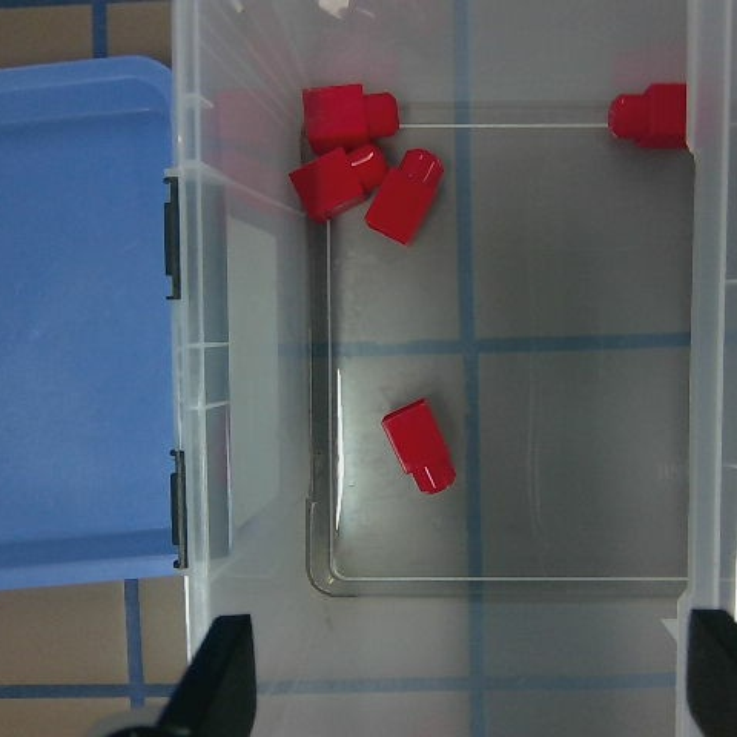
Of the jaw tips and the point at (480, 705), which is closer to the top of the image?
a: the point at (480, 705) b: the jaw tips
b
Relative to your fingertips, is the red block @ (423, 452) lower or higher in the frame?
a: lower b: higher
b
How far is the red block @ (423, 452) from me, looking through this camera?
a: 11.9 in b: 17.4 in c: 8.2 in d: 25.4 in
b
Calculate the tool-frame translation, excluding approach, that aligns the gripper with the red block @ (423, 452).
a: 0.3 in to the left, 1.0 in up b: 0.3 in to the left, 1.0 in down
b
